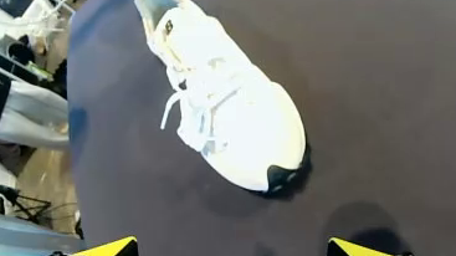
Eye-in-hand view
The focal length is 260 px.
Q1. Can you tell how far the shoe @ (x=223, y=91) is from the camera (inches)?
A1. Around 8.8 inches.

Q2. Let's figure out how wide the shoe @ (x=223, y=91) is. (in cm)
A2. Approximately 8.8 centimeters.

